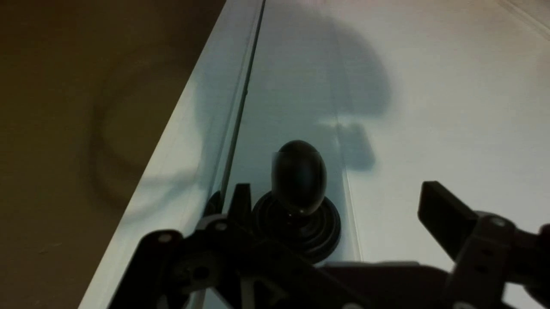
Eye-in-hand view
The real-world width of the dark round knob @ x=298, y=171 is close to 3.3cm.
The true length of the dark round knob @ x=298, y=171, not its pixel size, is 4.9cm.
